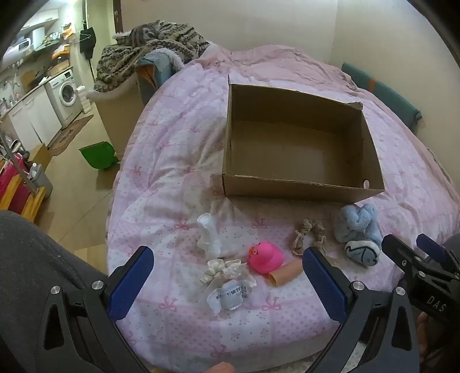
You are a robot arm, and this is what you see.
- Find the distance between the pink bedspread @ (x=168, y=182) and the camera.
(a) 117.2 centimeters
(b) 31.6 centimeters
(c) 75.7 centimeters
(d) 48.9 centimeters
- b
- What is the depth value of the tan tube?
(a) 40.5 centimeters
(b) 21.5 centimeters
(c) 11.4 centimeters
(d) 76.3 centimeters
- b
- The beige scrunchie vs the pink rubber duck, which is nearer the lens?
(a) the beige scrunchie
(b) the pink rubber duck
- b
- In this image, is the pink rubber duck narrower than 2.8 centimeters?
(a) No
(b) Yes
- a
